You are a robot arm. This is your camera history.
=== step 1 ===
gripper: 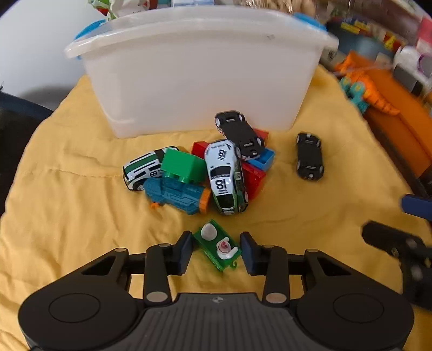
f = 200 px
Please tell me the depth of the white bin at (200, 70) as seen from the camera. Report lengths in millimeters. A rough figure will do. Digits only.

168

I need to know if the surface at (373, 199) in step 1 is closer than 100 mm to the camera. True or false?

False.

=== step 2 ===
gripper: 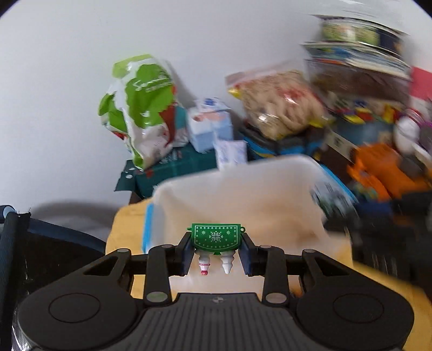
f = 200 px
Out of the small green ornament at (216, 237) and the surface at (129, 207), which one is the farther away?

surface at (129, 207)

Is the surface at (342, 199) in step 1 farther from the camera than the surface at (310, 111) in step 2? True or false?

False.

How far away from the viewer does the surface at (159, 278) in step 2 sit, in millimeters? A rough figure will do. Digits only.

71

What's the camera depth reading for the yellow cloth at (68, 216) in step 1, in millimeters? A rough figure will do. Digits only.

169

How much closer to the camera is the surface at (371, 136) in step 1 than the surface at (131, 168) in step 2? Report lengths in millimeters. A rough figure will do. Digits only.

374

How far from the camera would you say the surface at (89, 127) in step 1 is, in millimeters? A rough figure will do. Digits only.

244

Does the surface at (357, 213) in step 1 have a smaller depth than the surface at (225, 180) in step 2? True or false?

True.

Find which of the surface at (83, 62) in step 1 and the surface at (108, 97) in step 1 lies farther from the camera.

surface at (108, 97) in step 1

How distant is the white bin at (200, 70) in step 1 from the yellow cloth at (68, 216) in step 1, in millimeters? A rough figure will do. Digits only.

200

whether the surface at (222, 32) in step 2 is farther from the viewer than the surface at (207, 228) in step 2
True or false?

True.

